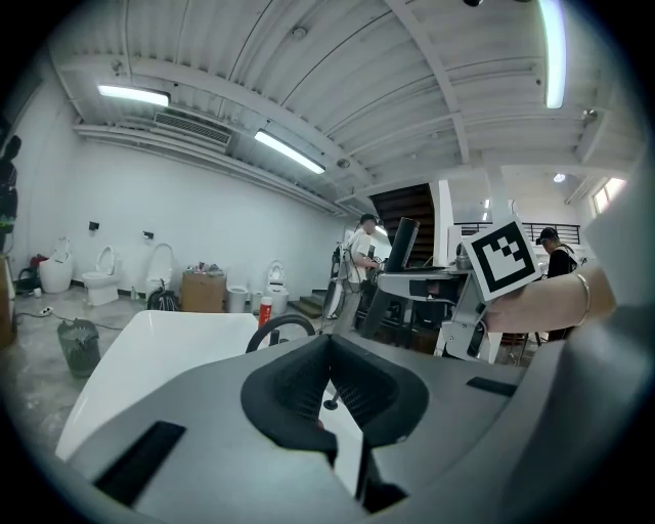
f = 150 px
1. Straight-line distance, the point at (430, 164) to the point at (400, 166)?
A: 0.6 ft
B: 1.2 ft
C: 2.2 ft
D: 4.2 ft
C
2. Quick one: how much further out is the point at (429, 215) than the point at (192, 223)?
A: 6.4 ft
B: 3.2 ft
B
3. Compute the depth of the point at (276, 253) in camera coordinates.
A: 10.2 ft
B: 14.5 ft
C: 20.6 ft
B
4. Where along the depth axis is the point at (400, 166), counting from the camera?
A: 10.2 ft
B: 5.1 ft
A
5. Is the point at (280, 253) farther from the camera than the point at (430, 164), or is it the other way around?
A: the point at (430, 164)
B: the point at (280, 253)
B
6. If I drew a straight line from the point at (276, 253) to the point at (192, 223), how long would it be?
A: 4.7 ft
B: 7.7 ft
C: 2.9 ft
B
